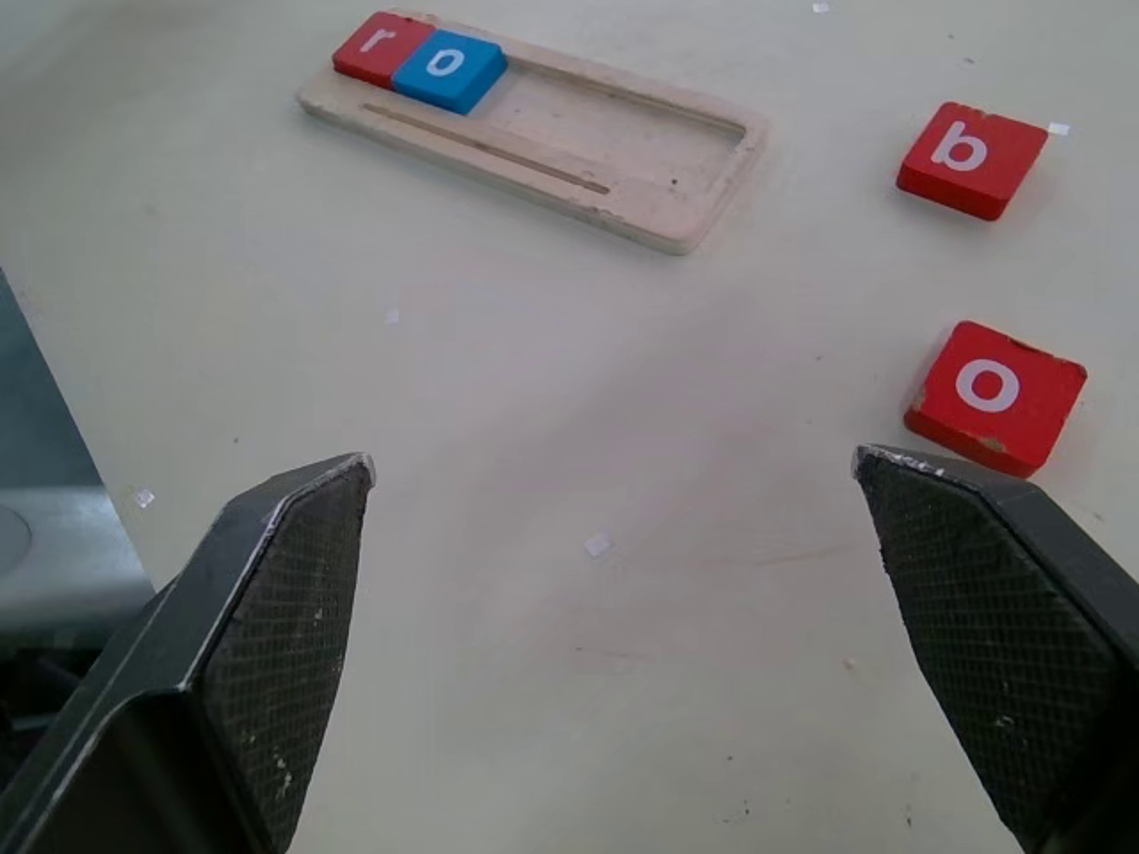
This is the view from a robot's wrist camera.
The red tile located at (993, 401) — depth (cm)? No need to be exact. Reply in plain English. The camera is separated from the red tile located at (993, 401) by 16 centimeters.
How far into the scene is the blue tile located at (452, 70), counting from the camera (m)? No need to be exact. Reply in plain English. The z-distance from the camera to the blue tile located at (452, 70) is 0.25 meters.
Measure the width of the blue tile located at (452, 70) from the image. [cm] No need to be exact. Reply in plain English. For the blue tile located at (452, 70), the width is 3 centimeters.
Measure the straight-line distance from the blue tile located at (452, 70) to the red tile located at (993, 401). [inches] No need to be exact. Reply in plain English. From the blue tile located at (452, 70) to the red tile located at (993, 401) it is 8 inches.
